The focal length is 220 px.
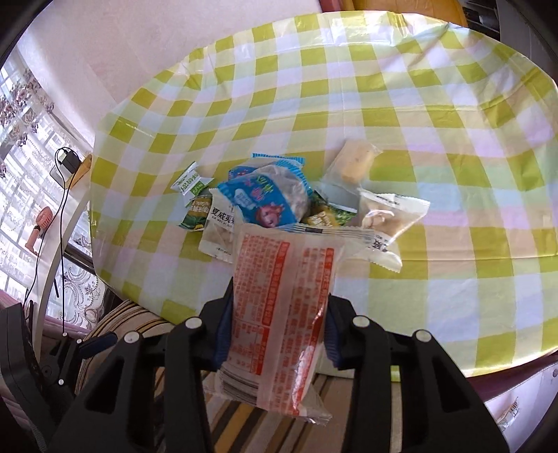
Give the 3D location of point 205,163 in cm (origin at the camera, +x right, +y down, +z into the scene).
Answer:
(-12.8, -11.7, 35.1)

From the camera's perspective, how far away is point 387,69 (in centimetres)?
29.6

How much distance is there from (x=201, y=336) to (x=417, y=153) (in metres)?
0.29

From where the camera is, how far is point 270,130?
0.34 meters

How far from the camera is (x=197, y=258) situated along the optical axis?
24.7 centimetres

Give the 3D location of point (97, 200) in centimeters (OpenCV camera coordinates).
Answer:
(-38.6, -6.3, 33.4)

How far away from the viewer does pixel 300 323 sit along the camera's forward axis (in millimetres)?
91

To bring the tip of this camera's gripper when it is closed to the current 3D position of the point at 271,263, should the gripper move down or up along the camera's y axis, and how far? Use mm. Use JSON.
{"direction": "up", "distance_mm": 20}

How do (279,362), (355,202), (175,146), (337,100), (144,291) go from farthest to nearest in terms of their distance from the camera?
(175,146), (337,100), (144,291), (355,202), (279,362)

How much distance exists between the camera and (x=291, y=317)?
93mm

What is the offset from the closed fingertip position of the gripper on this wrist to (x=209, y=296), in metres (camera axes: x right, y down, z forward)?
(-0.075, 0.035, 0.087)

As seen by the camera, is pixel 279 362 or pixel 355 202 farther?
pixel 355 202

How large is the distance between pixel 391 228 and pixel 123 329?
312mm

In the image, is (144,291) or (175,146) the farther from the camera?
(175,146)

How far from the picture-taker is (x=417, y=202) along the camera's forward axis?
149 millimetres

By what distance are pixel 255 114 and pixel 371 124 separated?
226 millimetres

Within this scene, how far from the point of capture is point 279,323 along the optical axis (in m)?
0.09

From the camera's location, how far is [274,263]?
0.10 m

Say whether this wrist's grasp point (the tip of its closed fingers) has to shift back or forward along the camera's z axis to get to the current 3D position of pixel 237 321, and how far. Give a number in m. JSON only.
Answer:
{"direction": "back", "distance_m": 0.029}

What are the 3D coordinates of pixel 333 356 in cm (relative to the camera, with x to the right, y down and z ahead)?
(2.2, 5.0, 7.2)

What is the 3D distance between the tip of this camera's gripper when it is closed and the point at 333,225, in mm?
81

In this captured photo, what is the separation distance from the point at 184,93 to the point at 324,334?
61.1 centimetres

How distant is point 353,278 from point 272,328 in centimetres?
10.9

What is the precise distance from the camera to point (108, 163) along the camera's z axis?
1.133 feet

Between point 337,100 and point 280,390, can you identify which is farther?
point 337,100

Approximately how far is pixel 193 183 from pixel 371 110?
0.30m

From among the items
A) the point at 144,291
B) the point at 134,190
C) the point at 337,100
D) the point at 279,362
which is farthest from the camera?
the point at 134,190
